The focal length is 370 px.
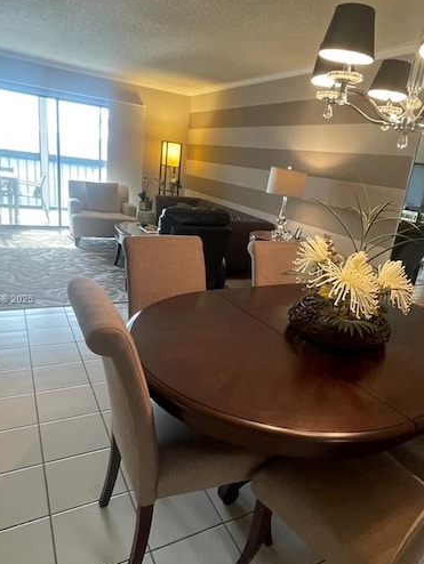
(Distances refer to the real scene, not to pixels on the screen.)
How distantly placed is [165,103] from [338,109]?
13.5 feet

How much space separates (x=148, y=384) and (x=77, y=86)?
6341 millimetres

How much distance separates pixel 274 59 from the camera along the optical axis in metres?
3.99

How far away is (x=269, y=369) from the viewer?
113 cm

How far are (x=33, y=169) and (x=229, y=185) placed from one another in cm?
364

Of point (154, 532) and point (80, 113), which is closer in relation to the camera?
point (154, 532)

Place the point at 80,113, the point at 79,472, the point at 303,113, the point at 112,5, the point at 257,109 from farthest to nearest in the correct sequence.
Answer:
the point at 80,113, the point at 257,109, the point at 303,113, the point at 112,5, the point at 79,472

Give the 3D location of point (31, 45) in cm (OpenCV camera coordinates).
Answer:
(-218, -292, 502)

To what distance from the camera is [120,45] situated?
4.44 meters

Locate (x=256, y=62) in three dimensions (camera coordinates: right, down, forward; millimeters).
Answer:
(534, -2441, 4225)

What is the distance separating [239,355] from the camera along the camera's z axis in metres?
1.20

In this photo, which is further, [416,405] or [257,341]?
[257,341]

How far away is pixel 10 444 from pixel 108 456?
1.49ft

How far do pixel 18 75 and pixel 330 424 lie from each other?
666cm

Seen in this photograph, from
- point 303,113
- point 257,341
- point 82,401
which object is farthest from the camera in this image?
point 303,113

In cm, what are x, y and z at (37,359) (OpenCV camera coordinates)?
(-113, 52, 257)

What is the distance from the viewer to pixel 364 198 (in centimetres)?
322

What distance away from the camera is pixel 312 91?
3937 millimetres

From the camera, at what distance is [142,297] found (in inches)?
77.7

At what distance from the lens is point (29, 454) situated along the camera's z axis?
176 cm

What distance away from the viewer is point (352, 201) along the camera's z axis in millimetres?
3380

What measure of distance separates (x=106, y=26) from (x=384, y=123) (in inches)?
128

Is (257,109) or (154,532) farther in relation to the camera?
(257,109)
